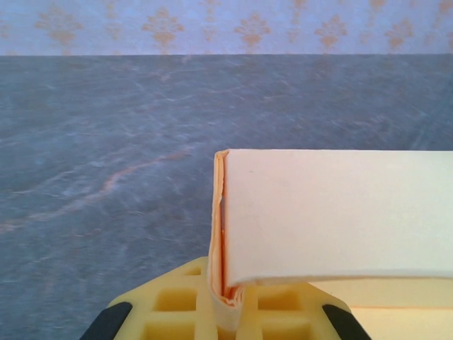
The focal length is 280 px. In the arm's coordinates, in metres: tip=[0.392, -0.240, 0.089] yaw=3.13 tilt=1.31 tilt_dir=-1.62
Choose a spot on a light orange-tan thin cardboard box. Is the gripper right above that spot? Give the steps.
Light orange-tan thin cardboard box: pixel (354, 223)
Spot straight below the gripper: (226, 273)
Offset right in the image: about 0.021 m
Offset up in the image: about -0.012 m (as if seen from straight overhead; perspective puts the point's pixel above the landing spot)
Image right, in the arm's axes = (cos(yaw), sin(yaw)) = (cos(3.13), sin(3.13)) = (-1.000, 0.012)
Image up, in the arm's axes = (-sin(yaw), cos(yaw)) = (-0.012, -1.000)
Move = offset right * image right + offset up * image up = 0.021 * (-1.000, 0.012) + (-0.012) * (-0.012, -1.000) = (-0.021, 0.012) m
New position = tip + move = (0.392, -0.240) + (-0.021, 0.012) = (0.371, -0.228) m
Distance to move = sqrt((-0.021)^2 + 0.012^2) = 0.024 m
Lined up (within 0.02 m)? 0.024 >= 0.02, so no
